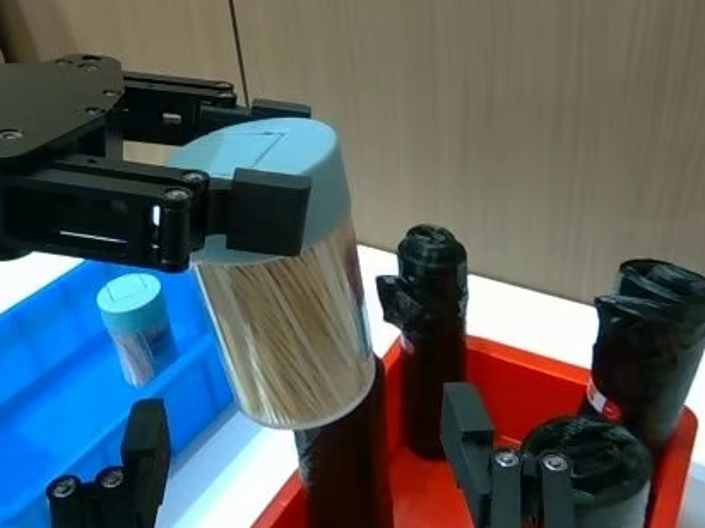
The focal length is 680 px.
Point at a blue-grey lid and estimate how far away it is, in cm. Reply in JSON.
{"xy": [130, 301], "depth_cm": 50.6}
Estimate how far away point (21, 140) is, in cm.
14.8
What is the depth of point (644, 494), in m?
0.23
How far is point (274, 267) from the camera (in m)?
0.17
